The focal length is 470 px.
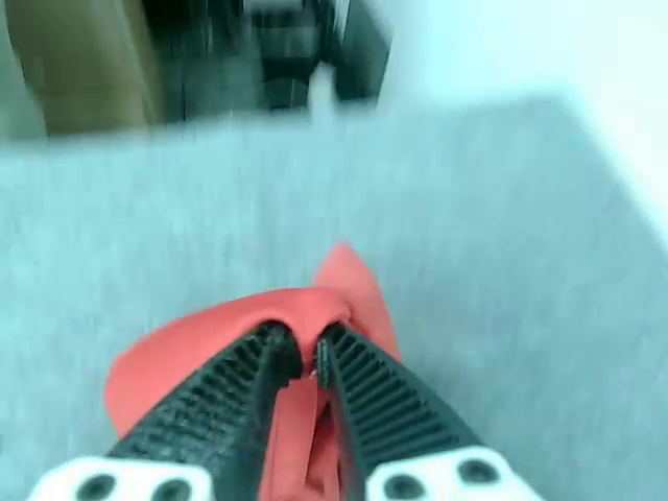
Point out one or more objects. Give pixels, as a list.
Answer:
- red shirt (199,346)

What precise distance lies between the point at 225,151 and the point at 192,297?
0.158 metres

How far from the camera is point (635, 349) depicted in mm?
389

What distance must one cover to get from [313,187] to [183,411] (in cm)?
38.0

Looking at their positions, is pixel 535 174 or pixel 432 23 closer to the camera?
pixel 535 174

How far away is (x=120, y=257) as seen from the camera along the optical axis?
421 mm

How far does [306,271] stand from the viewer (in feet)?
1.373

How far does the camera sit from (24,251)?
1.383 ft

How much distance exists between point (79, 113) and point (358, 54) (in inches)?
28.97

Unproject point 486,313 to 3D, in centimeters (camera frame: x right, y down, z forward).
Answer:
(13.4, 5.9, 40.1)

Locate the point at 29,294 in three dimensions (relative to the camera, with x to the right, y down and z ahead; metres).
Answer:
(-0.252, 0.043, 0.402)

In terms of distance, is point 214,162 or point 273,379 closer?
point 273,379

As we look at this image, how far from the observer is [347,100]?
1.476 meters

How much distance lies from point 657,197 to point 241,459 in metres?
0.511

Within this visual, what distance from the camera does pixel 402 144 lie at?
19.17 inches

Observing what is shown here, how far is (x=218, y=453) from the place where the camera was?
0.081 metres

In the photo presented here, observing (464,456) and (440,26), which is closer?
(464,456)

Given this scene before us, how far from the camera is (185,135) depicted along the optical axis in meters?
0.488
